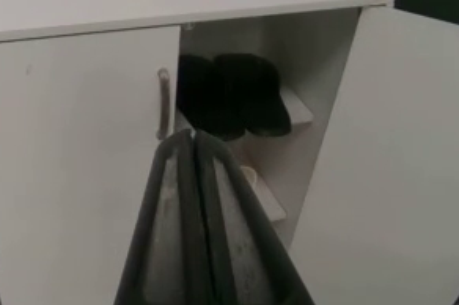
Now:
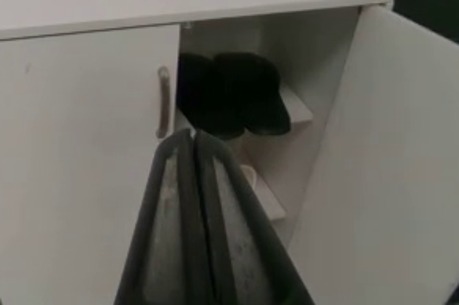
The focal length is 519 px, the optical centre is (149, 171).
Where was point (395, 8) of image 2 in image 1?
[397, 8]
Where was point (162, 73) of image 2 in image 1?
[162, 74]
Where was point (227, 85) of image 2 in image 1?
[227, 86]
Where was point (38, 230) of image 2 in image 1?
[39, 231]
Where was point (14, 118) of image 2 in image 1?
[15, 120]
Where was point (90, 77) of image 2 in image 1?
[91, 79]
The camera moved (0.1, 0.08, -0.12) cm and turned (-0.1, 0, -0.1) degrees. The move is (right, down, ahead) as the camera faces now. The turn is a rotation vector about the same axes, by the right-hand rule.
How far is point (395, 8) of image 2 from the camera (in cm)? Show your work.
In image 1: (397, 8)
Lens distortion: small
Without the rotation = (397, 8) rotated by (0.1, 0, 0.1) degrees = (397, 7)
Shift in x = 397 - 395 = 2 px, too small to triangulate
Estimated depth ≈ 82.0 cm
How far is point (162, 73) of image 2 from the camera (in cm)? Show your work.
In image 1: (162, 74)
Lens distortion: small
Without the rotation = (162, 74) rotated by (0.1, 0, 0.1) degrees = (162, 73)
Shift in x = 162 - 162 = 0 px, too small to triangulate
Estimated depth ≈ 58.0 cm
